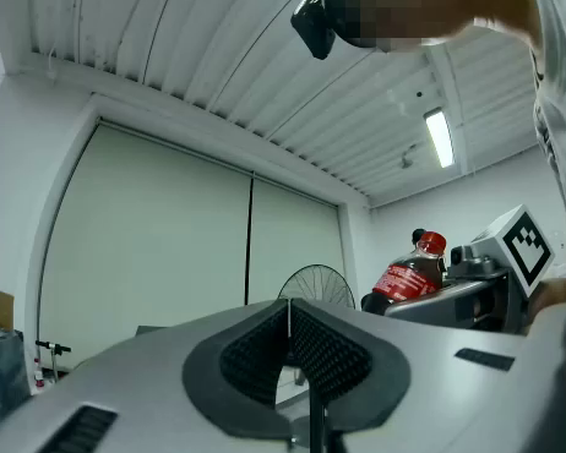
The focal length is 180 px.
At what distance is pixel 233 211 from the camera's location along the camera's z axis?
1879 mm

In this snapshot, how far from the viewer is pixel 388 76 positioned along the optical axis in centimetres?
118.9

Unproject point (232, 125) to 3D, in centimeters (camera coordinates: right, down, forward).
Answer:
(-54.2, -105.4, 174.9)

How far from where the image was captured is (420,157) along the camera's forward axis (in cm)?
219.8

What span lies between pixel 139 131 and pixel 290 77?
1468 millimetres

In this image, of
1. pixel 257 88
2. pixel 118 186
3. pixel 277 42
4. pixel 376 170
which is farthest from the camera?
pixel 376 170

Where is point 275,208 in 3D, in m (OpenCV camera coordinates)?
(-0.097, -0.215, 2.228)

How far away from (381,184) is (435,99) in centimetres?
176.9

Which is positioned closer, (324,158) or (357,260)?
(324,158)

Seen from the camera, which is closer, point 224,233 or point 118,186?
point 118,186

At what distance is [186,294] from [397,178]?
334.9 centimetres

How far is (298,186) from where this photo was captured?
8.186ft

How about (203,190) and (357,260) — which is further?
(357,260)

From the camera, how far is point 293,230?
7.690ft

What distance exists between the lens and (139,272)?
1240 mm

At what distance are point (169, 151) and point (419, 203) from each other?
3766 millimetres

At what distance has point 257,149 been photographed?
1.95m

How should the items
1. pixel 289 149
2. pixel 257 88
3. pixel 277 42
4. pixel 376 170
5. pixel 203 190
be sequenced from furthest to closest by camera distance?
pixel 376 170
pixel 289 149
pixel 203 190
pixel 257 88
pixel 277 42

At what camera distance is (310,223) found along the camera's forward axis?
2.58 metres

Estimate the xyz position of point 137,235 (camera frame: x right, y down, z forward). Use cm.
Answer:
(-116.4, 8.9, 128.4)

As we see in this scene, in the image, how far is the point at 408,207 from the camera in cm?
295.6

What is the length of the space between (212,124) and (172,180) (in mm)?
677

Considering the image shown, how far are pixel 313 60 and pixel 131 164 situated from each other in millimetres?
1763
